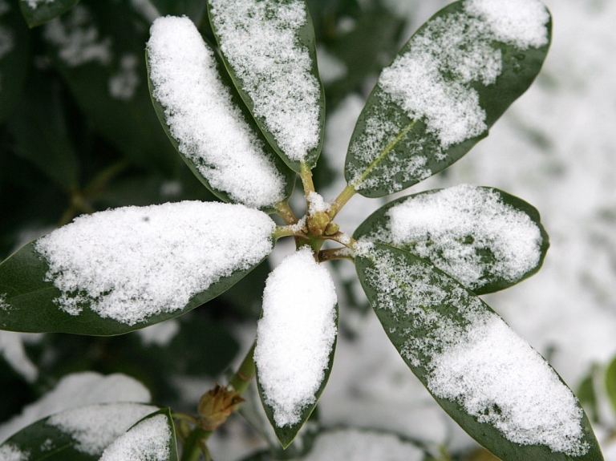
From the image, the width of the green leaf seen at (465, 234) is estimated at 3 centimeters.
A ruler laid along the brown bud seen at (217, 406) would read about 2 centimeters.
The green leaf seen at (465, 234) has a depth from the camera of 29 centimeters.
